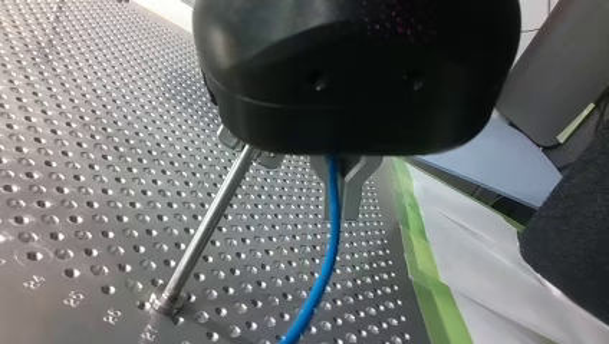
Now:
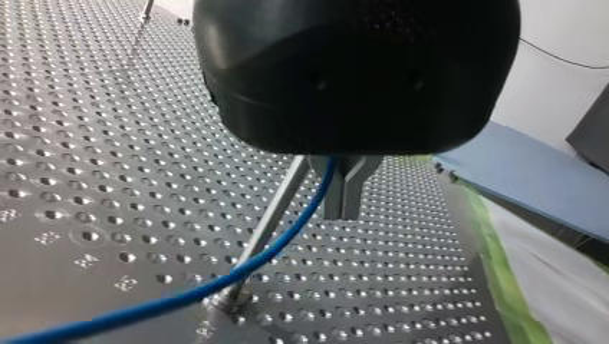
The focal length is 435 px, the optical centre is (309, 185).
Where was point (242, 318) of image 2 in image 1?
[181, 319]
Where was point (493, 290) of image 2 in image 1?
[408, 259]
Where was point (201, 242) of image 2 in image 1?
[140, 249]
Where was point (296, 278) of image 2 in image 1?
[231, 273]
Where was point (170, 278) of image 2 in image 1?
[113, 289]
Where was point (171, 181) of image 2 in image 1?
[107, 187]
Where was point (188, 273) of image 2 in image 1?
[130, 281]
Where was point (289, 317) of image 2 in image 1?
[224, 311]
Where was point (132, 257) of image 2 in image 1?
[77, 272]
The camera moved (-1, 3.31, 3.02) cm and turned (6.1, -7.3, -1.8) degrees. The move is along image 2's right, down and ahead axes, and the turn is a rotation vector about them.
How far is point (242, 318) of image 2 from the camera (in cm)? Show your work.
In image 1: (181, 319)
Lens distortion: small
Without the rotation = (181, 319) rotated by (-6.1, 7.3, 1.8) degrees = (231, 363)
Disparity in y = 363 - 318 = 45 px
Pixels from centre = 363 - 185 = 178 px
Depth = (focal length * move down - pixels from centre * move ahead) / disparity = (435 * 3.31 - 178 * 3.02) / 45 = (1439.85 - 537.56) / 45 = 902.29 / 45 = 20.1 cm
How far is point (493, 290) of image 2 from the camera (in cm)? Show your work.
In image 1: (408, 259)
Lens distortion: small
Without the rotation = (408, 259) rotated by (-6.1, 7.3, 1.8) degrees = (468, 316)
Disparity in y = 316 - 290 = 26 px
Pixels from centre = 316 - 185 = 131 px
Depth = (focal length * move down - pixels from centre * move ahead) / disparity = (435 * 3.31 - 131 * 3.02) / 26 = (1439.85 - 395.62) / 26 = 1044.23 / 26 = 40.2 cm
